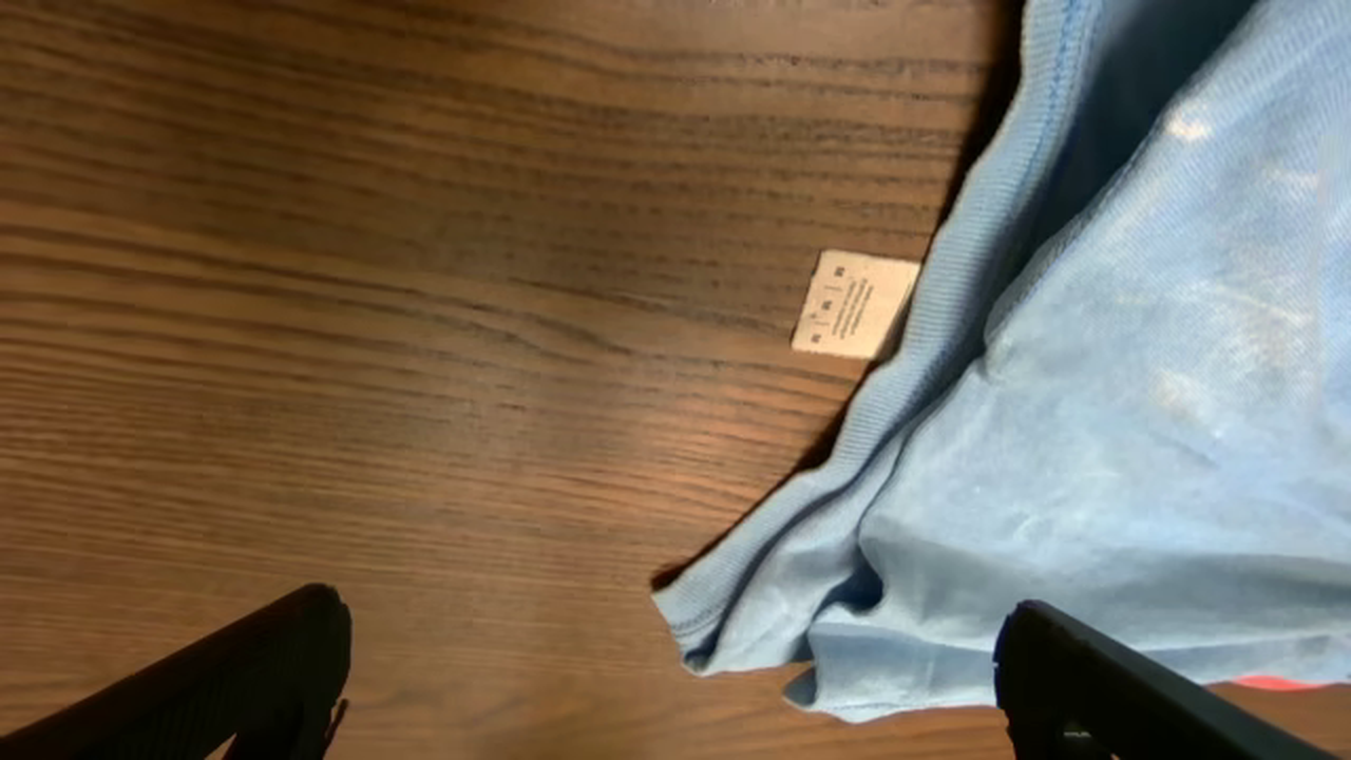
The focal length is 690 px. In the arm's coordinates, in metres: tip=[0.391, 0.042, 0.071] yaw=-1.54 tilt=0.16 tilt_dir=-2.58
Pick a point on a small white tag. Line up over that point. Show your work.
Small white tag: pixel (849, 302)
Spot straight below the gripper: (647, 334)
Error right in the image ≈ 0.047 m
Error up in the image ≈ 0.007 m
Image right, in the arm's axes = (cos(yaw), sin(yaw)) = (cos(-1.54), sin(-1.54)) = (0.031, -1.000)
Image up, in the arm's axes = (-sin(yaw), cos(yaw)) = (1.000, 0.031)
Move = error right × image right + error up × image up = 0.047 × (0.031, -1.000) + 0.007 × (1.000, 0.031) = (0.008, -0.047) m
New position = tip + move = (0.391, 0.042) + (0.008, -0.047) = (0.399, -0.005) m
Distance to move = √(0.008² + (-0.047)²) = 0.048 m
Lined up before the move (within 0.02 m)? 0.048 ≥ 0.02, so no
